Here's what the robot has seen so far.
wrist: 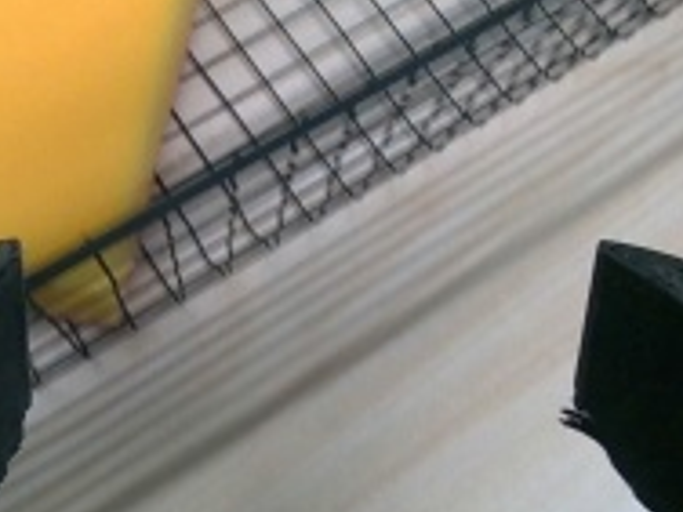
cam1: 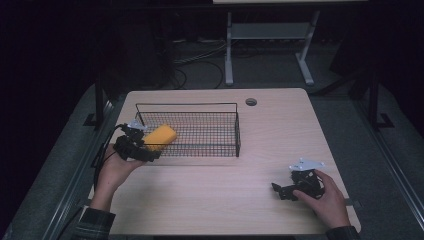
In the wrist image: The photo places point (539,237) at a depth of 21 cm.
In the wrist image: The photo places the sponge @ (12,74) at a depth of 17 cm.
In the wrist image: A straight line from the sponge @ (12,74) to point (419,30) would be 11 cm long.
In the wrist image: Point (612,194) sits 22 cm from the camera.
